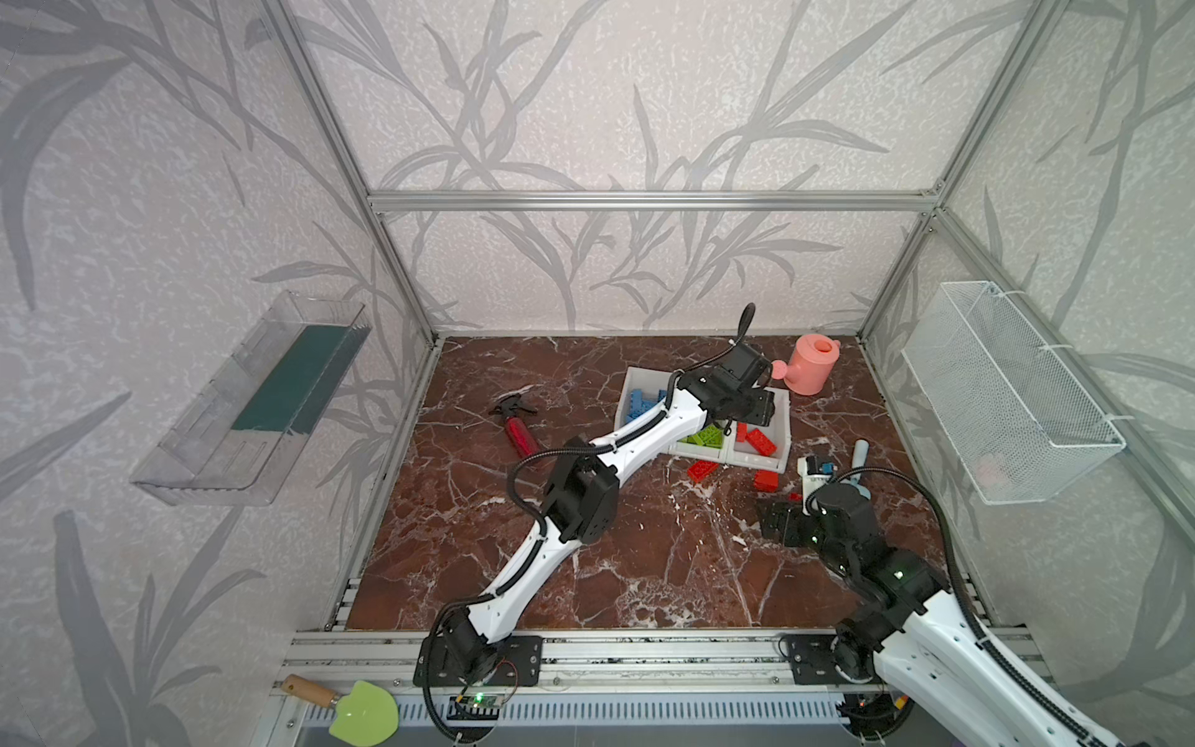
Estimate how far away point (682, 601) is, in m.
0.81
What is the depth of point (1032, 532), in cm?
77.4
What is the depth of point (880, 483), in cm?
95.6
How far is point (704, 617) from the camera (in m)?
0.80
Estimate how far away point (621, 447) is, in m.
0.61
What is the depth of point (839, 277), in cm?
114.6
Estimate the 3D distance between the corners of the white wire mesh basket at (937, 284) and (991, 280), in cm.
10.1
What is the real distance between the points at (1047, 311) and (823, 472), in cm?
46.0
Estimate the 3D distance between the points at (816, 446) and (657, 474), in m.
0.36
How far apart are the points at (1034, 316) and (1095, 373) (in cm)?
12.3
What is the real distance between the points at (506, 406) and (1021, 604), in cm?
104.4
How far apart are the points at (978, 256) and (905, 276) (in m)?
0.24
